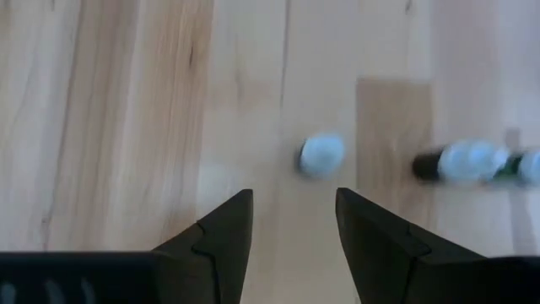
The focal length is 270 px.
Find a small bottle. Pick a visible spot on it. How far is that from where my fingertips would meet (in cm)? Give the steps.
Where the fingertips would meet: pixel (297, 202), depth ≈ 11.0 cm
Small bottle: pixel (469, 160), depth ≈ 11.9 cm
Ahead = object depth - fingertip depth = 11.9 - 11.0 = 0.9 cm
Right of the fingertips ≈ 7.7 cm
Down from the fingertips ≈ -1.6 cm
Straight-line distance = √(ahead² + right² + down²) = √(0.9² + 7.7² + (-1.6)²) = 7.9 cm
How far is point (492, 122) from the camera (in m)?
0.16
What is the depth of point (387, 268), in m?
0.07
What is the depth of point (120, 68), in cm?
15.5
